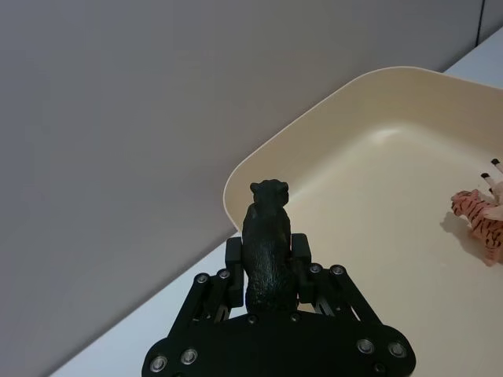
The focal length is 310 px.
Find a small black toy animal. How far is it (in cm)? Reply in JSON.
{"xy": [271, 290], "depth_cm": 14.5}
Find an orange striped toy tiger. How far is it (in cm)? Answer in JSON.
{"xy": [467, 203], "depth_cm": 23.3}
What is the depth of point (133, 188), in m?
0.265
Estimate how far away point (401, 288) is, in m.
0.253
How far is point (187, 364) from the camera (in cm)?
10.1
